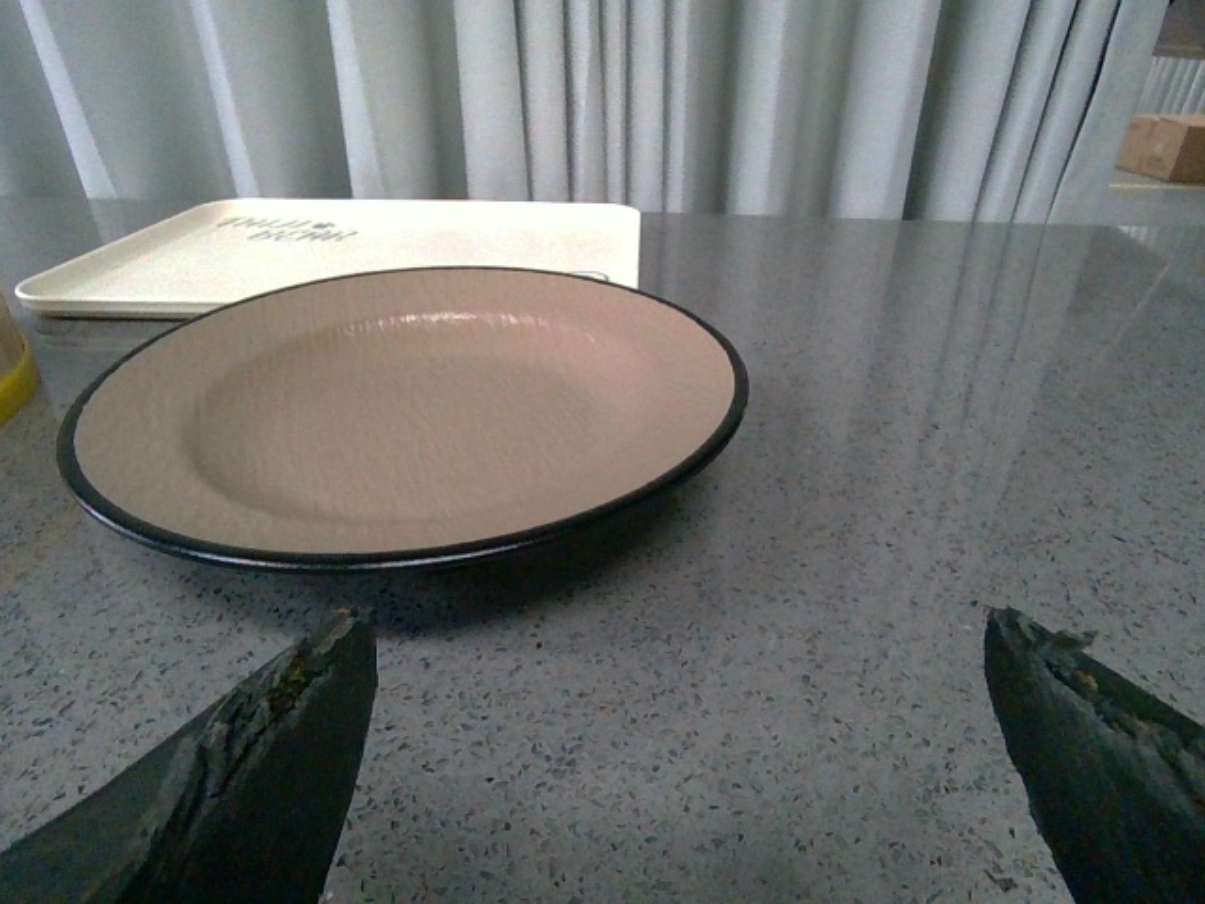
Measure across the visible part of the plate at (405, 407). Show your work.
Actual size ≈ 21.3 cm
Edges: (56, 447), (749, 391)
Apparent size = √((749 − 56)² + (447 − 391)²) = 695 px
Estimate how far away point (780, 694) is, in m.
0.20
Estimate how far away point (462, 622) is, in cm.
22.1
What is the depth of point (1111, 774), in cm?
7.7
